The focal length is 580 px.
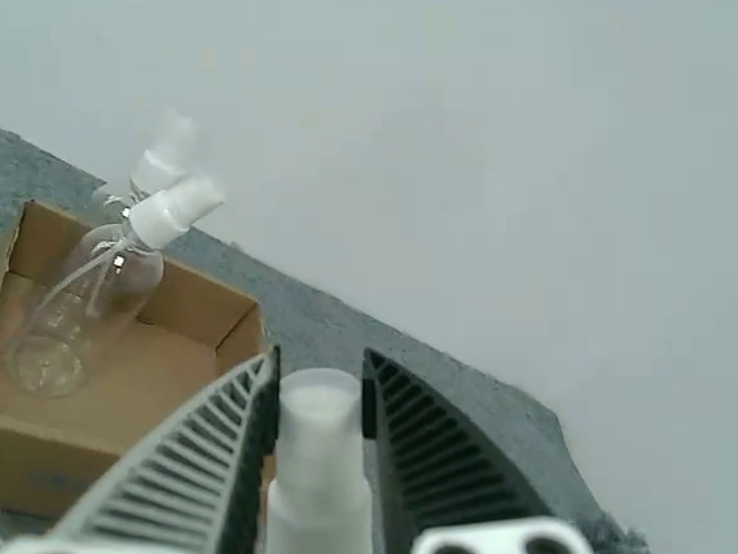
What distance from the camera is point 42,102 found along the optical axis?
42.6cm

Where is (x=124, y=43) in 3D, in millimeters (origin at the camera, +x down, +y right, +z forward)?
(-167, -174, 416)

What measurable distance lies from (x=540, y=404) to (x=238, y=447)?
2.562ft

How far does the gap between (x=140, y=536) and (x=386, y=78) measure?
17.98 inches

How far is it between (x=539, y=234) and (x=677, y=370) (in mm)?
253

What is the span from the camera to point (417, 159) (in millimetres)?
540

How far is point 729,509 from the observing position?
2.042 feet

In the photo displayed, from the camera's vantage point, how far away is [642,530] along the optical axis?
26.79 inches

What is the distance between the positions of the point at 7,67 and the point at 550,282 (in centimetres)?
58.1

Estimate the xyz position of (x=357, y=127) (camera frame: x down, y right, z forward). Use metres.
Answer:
(-0.130, -0.010, 0.506)

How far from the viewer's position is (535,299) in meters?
0.722

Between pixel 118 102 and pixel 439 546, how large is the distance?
0.450 metres

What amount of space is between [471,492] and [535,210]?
57.0cm

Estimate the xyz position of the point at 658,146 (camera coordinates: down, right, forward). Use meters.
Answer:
(-0.134, 0.298, 0.609)

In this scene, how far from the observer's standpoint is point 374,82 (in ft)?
1.589

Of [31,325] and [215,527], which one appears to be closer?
[215,527]

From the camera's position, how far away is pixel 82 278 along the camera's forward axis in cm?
26.7

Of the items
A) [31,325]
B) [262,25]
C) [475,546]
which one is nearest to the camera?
[475,546]

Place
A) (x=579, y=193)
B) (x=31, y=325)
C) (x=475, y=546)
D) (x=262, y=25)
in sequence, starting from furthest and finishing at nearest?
(x=579, y=193) > (x=262, y=25) > (x=31, y=325) > (x=475, y=546)

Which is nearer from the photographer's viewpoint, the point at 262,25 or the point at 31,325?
the point at 31,325

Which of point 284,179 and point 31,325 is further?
point 284,179

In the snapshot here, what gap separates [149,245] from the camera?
260mm

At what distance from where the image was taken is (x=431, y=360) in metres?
0.675
